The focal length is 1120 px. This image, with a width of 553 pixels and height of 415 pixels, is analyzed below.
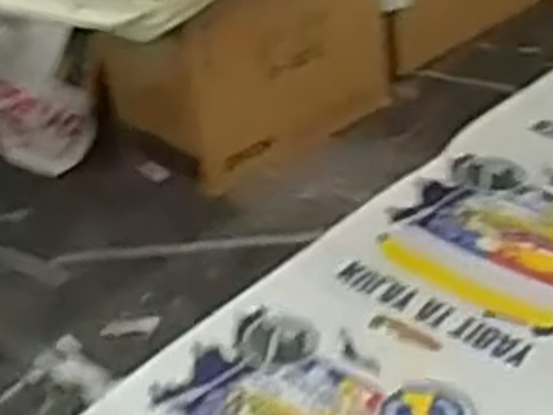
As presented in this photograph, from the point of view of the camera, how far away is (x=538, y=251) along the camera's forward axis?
121.9cm

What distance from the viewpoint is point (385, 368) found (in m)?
1.104

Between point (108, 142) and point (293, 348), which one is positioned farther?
point (108, 142)

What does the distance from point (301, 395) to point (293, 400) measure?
0.43 inches

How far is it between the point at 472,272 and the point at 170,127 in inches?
19.19

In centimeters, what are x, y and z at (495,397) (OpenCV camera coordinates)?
(19.6, 17.1, 105.4)

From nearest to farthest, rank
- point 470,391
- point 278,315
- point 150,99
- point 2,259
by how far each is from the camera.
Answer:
point 470,391 → point 278,315 → point 2,259 → point 150,99

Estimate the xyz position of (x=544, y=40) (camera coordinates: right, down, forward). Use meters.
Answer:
(0.391, -0.246, 1.679)

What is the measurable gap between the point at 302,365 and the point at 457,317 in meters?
0.164

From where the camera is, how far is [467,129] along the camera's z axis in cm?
145.5

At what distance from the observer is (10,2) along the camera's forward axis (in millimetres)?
1297

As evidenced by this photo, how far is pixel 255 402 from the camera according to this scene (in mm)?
1076

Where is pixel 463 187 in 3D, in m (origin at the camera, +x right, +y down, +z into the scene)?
(0.218, -0.024, 1.344)

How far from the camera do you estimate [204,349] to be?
3.768 feet

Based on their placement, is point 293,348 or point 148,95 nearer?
point 293,348

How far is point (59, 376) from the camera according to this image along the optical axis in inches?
44.58

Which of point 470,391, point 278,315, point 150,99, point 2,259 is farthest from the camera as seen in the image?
point 150,99

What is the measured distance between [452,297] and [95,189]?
555mm

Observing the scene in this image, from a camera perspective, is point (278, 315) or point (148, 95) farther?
point (148, 95)

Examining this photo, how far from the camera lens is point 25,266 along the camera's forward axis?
131.1 centimetres

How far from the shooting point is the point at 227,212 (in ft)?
4.464

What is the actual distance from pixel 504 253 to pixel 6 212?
26.72 inches

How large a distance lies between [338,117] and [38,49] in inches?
16.44
